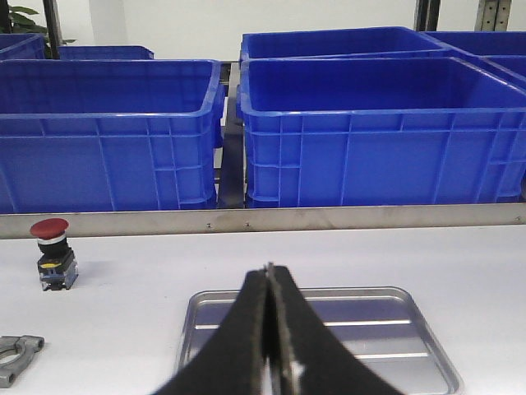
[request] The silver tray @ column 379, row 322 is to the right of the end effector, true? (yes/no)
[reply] yes
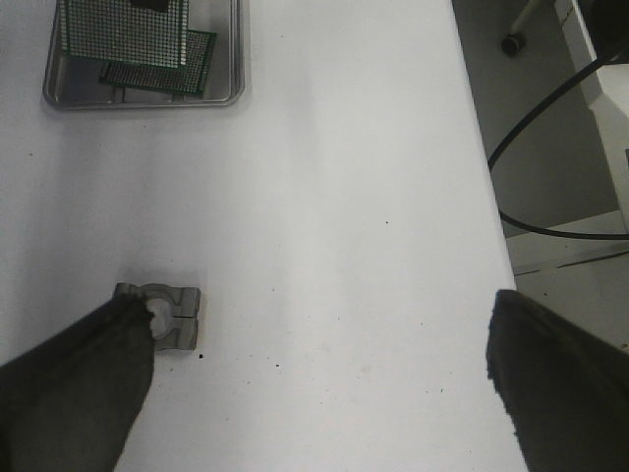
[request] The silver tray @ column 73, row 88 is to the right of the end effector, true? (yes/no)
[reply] no
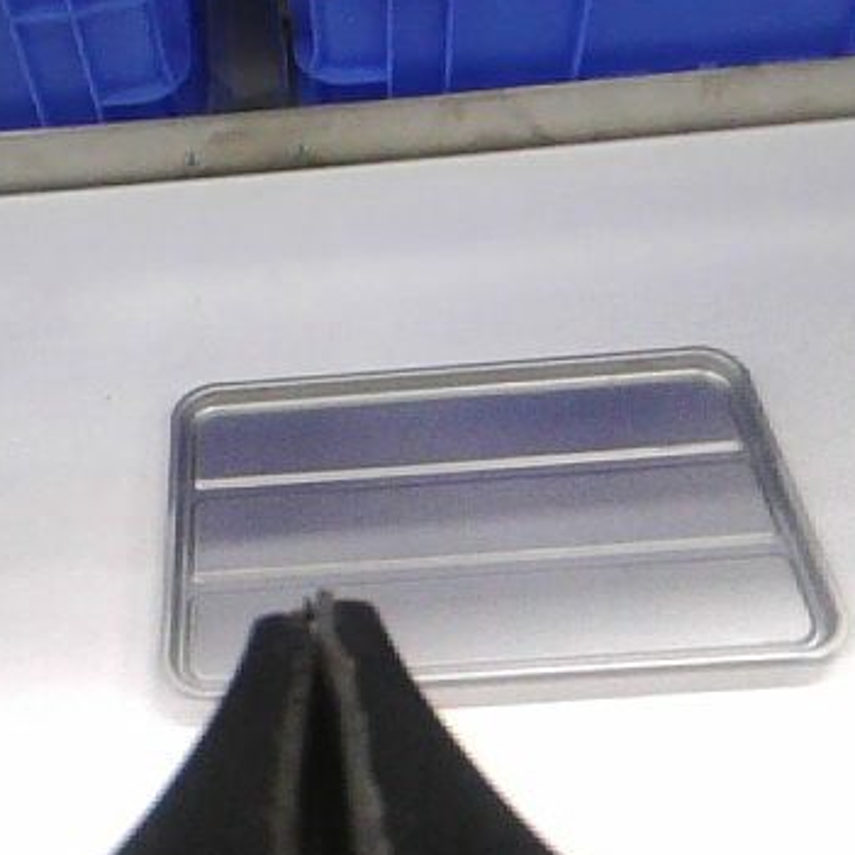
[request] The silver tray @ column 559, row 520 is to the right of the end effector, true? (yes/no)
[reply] yes
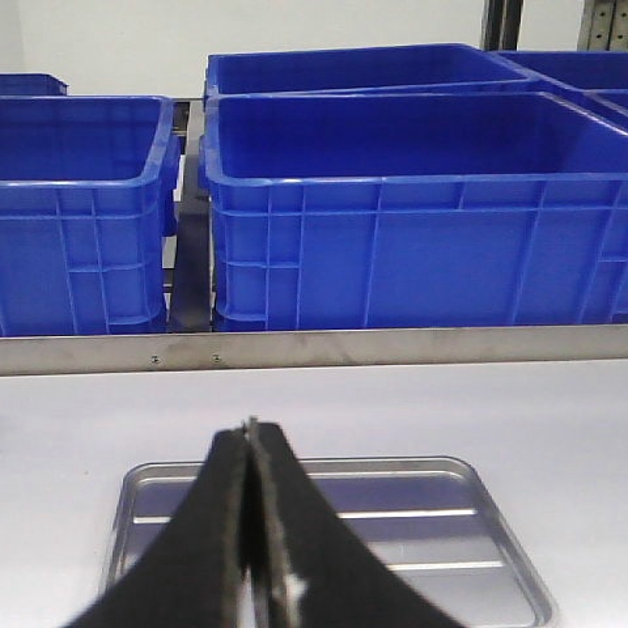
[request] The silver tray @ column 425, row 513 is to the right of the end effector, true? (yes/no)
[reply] yes
